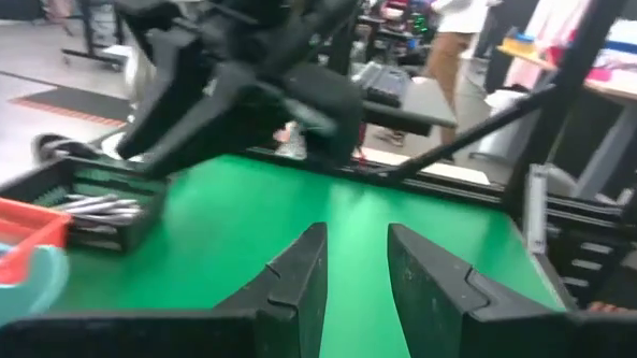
the point at (631, 133) distance from viewpoint (millimetres):
1789
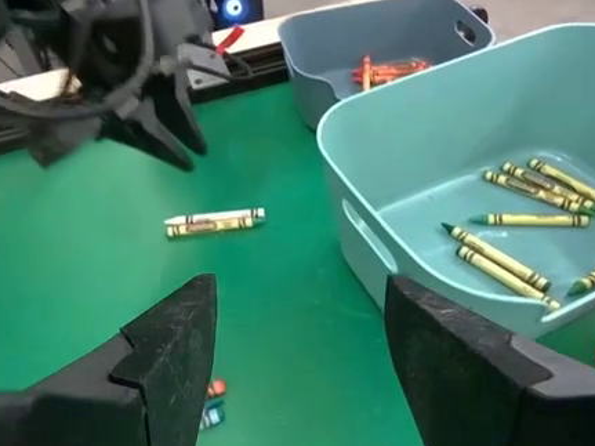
the point at (510, 225) distance from viewpoint (millimetres):
387
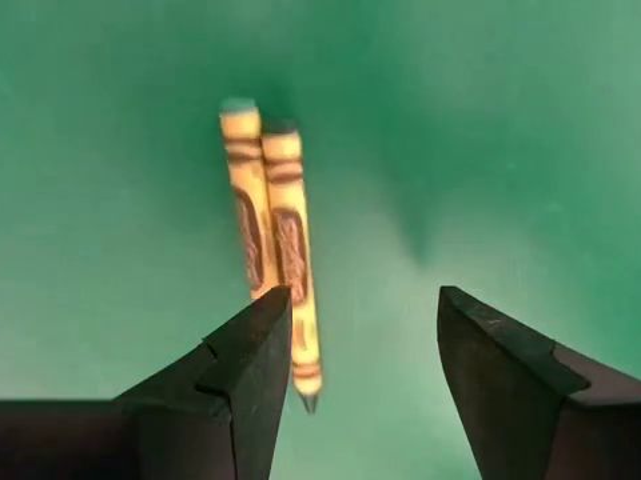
the point at (418, 222) distance from viewpoint (millimetres):
115
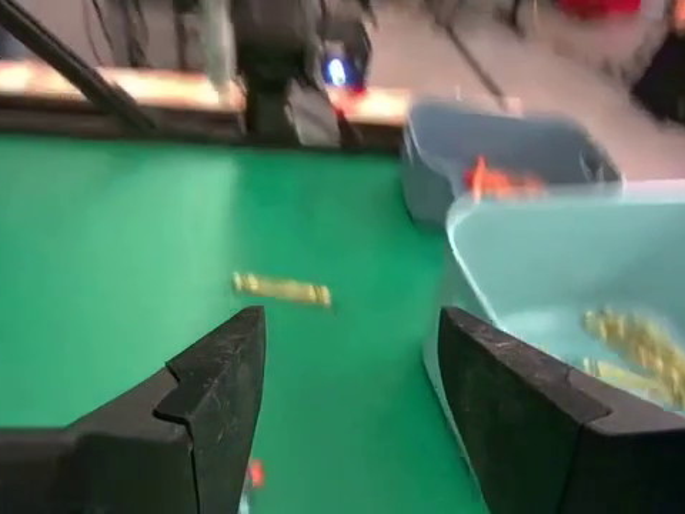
the point at (415, 217) distance from viewpoint (millimetres):
473
